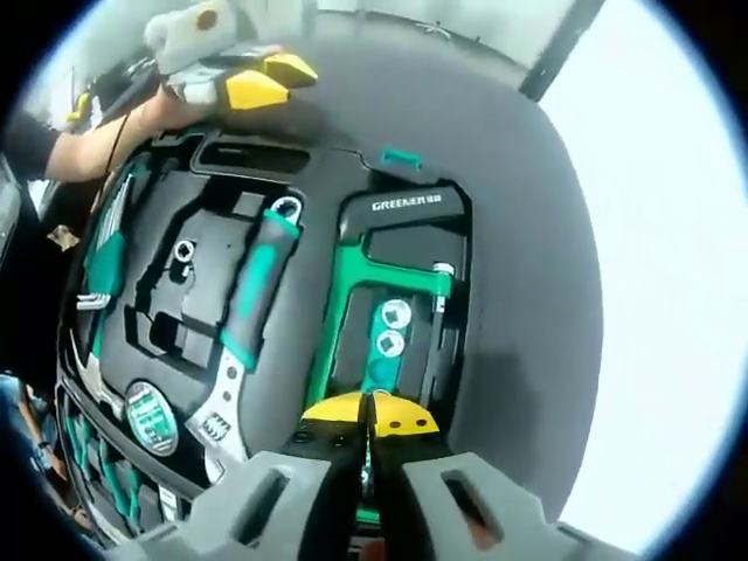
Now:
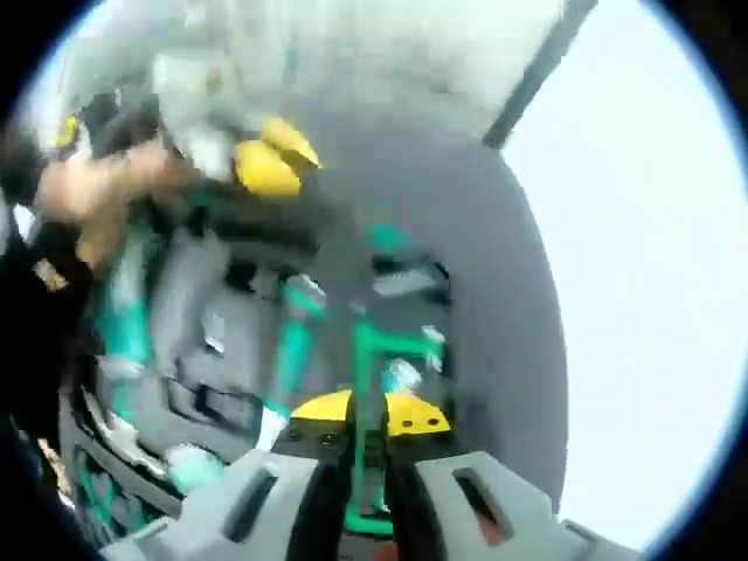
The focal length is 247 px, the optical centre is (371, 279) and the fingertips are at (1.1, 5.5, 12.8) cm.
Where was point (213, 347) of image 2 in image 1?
[181, 273]
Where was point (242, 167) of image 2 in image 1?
[228, 85]
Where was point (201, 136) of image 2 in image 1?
[193, 71]
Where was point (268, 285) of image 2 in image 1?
[251, 209]
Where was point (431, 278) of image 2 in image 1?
[444, 201]
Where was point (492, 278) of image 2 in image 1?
[515, 219]
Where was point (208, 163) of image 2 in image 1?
[198, 91]
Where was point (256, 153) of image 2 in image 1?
[244, 72]
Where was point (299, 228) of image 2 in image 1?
[291, 149]
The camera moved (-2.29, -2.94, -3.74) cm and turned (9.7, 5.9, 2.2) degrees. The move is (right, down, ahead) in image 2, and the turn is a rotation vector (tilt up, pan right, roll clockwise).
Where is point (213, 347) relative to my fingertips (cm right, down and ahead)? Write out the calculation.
Match in image 1: (181, 273)
Lens distortion: too large to triangulate
Depth by eye ≈ 15.9 cm
Right of the camera ≈ -12.3 cm
Down from the camera ≈ 5.3 cm
Offset = (right, down, depth) - fingertips = (-12.3, 5.3, 15.9) - (1.1, 5.5, 12.8) = (-13.4, -0.2, 3.1) cm
Between the fingers? no
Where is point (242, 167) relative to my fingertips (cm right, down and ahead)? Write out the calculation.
Match in image 1: (228, 85)
Lens distortion: too large to triangulate
Depth by eye ≈ 16.3 cm
Right of the camera ≈ -10.3 cm
Down from the camera ≈ -8.9 cm
Offset = (right, down, depth) - fingertips = (-10.3, -8.9, 16.3) - (1.1, 5.5, 12.8) = (-11.4, -14.4, 3.5) cm
Between the fingers? no
